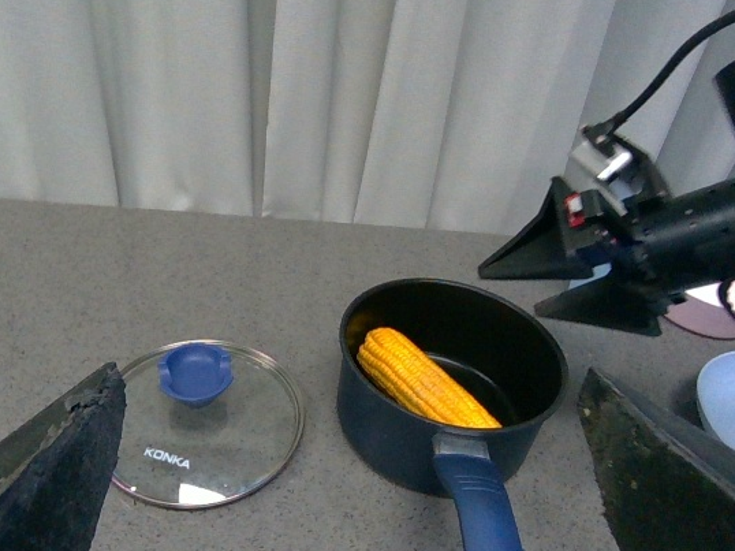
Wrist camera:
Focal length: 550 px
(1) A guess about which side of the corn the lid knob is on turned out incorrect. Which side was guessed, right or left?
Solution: Right.
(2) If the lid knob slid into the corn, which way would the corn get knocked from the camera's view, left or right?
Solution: Right.
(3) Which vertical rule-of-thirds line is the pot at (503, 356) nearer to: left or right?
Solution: Right.
